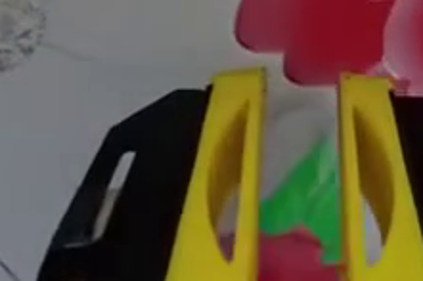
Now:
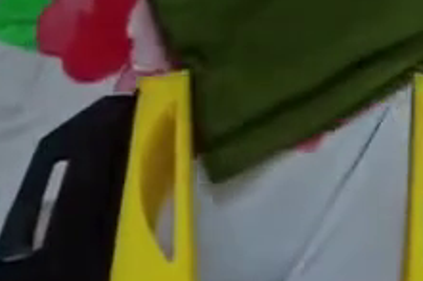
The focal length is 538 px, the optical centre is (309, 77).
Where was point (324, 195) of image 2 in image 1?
out of view
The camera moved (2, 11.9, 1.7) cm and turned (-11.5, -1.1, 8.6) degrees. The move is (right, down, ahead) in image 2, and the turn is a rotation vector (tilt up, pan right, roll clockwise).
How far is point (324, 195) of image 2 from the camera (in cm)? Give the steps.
Same point in image 1: out of view, so can't triangulate
Depth: about 19.6 cm
